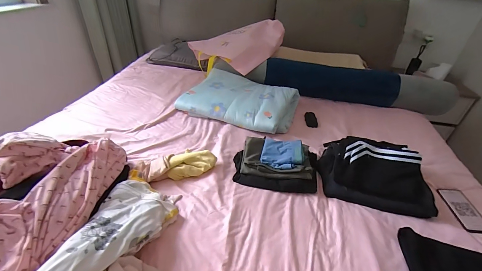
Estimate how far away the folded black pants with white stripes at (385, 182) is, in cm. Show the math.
Edge pixels: (317, 168), (430, 188)
Actual span ~ 38.6 cm
Apparent span = sqrt((430 - 317)**2 + (188 - 168)**2) = 115 px
Focal length ~ 240 px
Distance = focal length * actual span / apparent span = 240 * 38.6 / 115 = 80.6 cm
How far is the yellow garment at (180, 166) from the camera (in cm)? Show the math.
Edge pixels: (136, 173), (216, 157)
Actual span ~ 27.7 cm
Apparent span = sqrt((216 - 136)**2 + (173 - 157)**2) = 82 px
Distance = focal length * actual span / apparent span = 240 * 27.7 / 82 = 81.1 cm
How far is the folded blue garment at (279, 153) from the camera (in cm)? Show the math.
Edge pixels: (260, 155), (303, 155)
Actual span ~ 15.1 cm
Apparent span = 303 - 260 = 43 px
Distance = focal length * actual span / apparent span = 240 * 15.1 / 43 = 84.3 cm
